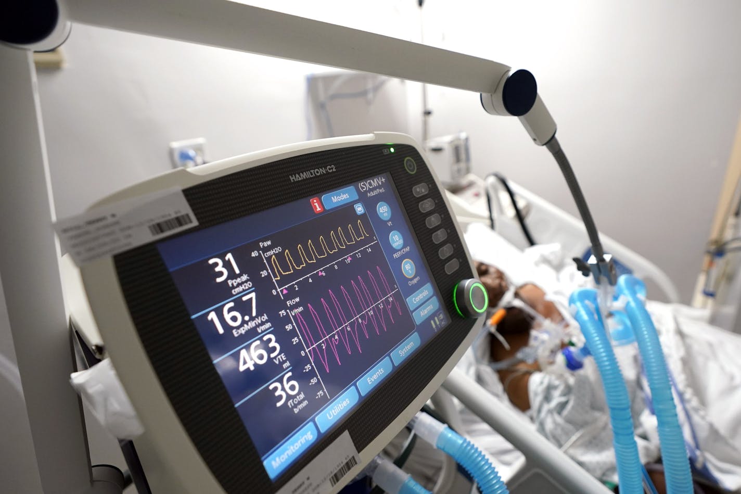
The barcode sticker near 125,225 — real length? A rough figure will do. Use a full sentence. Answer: The overall length of the barcode sticker near 125,225 works out to 8 cm.
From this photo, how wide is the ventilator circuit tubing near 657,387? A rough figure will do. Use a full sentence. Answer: Side to side, the width of the ventilator circuit tubing near 657,387 is about 2 cm.
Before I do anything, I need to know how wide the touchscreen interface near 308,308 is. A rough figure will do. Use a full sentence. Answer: The touchscreen interface near 308,308 is approximately 20 cm in width.
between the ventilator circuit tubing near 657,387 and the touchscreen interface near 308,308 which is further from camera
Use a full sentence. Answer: For the ventilator circuit tubing near 657,387 versus the touchscreen interface near 308,308, the deeper object is the ventilator circuit tubing.
